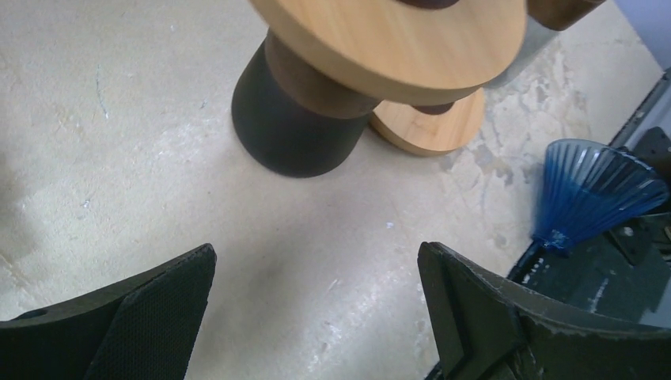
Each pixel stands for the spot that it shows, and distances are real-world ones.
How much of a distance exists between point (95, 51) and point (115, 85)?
25mm

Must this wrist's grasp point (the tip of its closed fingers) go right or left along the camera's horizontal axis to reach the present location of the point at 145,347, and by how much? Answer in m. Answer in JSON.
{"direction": "left", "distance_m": 0.044}

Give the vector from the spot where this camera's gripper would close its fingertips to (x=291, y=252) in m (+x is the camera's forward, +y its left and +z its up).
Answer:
(0.072, 0.024, -0.015)

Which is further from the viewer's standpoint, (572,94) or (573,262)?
(572,94)

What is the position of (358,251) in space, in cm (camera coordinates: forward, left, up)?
(23.8, -1.3, -4.1)

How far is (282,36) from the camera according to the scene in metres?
0.101

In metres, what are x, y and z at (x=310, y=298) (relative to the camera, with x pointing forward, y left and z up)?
(0.217, 0.019, -0.068)

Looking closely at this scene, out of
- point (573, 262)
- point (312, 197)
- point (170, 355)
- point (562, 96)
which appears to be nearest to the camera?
point (170, 355)

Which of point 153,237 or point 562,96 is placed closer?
point 153,237

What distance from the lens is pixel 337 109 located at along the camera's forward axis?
164mm

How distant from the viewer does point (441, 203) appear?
0.277 metres

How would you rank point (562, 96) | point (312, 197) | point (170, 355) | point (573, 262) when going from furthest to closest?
1. point (562, 96)
2. point (573, 262)
3. point (312, 197)
4. point (170, 355)

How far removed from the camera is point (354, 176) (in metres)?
0.252

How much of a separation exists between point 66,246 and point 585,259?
40.0cm

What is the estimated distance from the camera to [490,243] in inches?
11.21

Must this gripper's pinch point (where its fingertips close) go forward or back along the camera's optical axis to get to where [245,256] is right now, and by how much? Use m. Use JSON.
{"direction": "forward", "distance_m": 0.061}

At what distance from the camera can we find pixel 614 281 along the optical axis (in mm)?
318

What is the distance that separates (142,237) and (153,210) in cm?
1.6

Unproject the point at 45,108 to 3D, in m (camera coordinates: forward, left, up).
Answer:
(0.190, 0.167, 0.047)

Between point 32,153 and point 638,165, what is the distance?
0.409m

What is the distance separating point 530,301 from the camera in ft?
0.277

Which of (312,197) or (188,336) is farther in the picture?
(312,197)

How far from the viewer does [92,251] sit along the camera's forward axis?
0.593 ft

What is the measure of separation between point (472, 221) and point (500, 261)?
41 mm

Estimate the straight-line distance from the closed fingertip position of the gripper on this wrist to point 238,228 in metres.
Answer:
0.085

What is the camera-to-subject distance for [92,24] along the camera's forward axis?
21.1cm

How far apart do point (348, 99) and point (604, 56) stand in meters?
0.466
